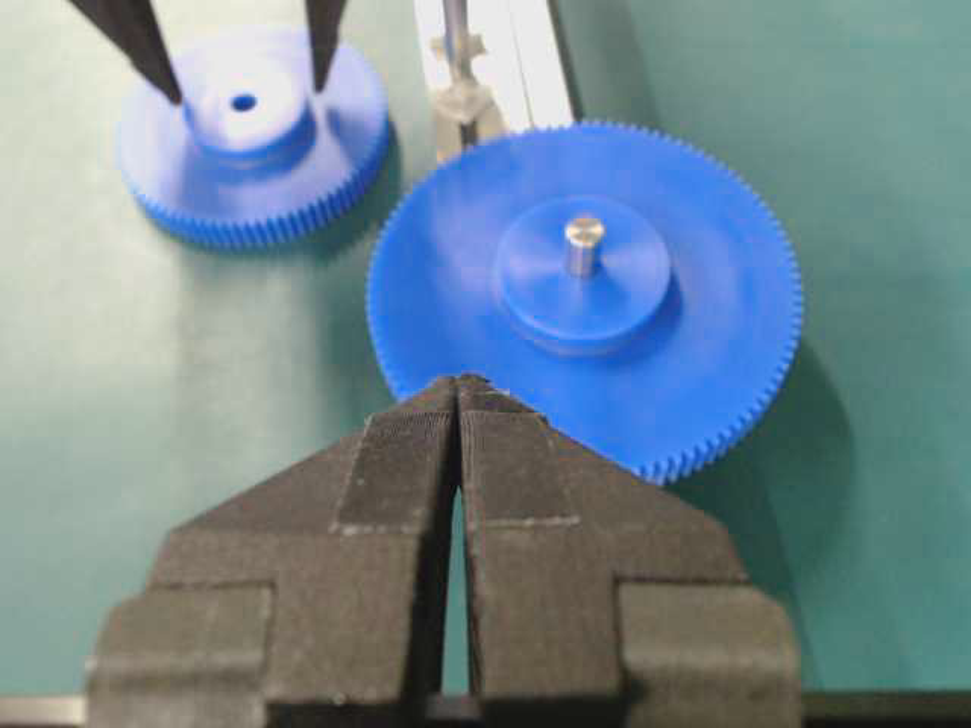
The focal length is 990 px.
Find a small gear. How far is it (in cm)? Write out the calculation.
Pixel: (251, 166)
Opposite edges: (137, 197), (377, 77)
Size in pixels = sqrt((377 - 137)^2 + (197 - 77)^2) = 268 px
True size: about 12.0 cm
Distance = focal length * true size / size in pixels = 990 * 12.0 / 268 = 44.3 cm
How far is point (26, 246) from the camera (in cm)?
43.6
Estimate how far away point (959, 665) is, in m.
0.33
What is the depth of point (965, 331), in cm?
39.0
